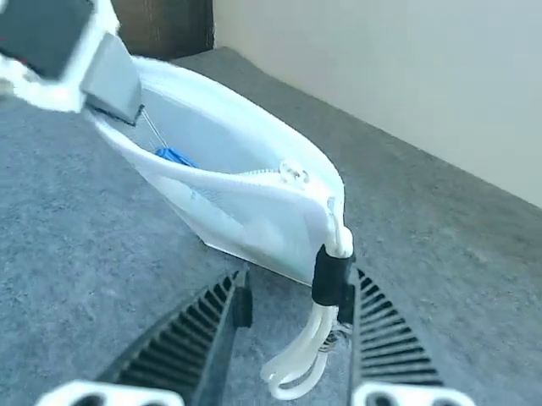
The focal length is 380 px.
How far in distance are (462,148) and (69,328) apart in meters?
0.45

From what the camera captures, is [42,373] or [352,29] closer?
[42,373]

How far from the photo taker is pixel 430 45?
43.4 cm

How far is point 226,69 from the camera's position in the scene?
0.65 metres

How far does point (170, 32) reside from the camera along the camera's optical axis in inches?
26.82

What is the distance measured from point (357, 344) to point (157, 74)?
0.498ft

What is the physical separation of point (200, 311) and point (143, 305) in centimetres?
22.4

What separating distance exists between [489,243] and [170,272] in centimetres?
30.9

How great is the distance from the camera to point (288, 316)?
304 millimetres

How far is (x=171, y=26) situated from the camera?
26.63 inches

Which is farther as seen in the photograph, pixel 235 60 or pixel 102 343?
pixel 235 60

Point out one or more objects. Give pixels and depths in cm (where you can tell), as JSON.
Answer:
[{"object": "black collar", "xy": [330, 277]}, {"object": "pale wall", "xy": [406, 68], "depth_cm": 46.8}, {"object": "pouch", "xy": [237, 173]}]

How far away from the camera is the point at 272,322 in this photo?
29.9 cm

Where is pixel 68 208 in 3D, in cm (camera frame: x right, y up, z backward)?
(-20.9, -0.5, -37.7)

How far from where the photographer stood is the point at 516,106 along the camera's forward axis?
0.40 m

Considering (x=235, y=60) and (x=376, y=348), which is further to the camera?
(x=235, y=60)

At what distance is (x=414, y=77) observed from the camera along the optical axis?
46.6 centimetres

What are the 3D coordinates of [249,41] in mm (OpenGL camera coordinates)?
(-54, 277, -652)
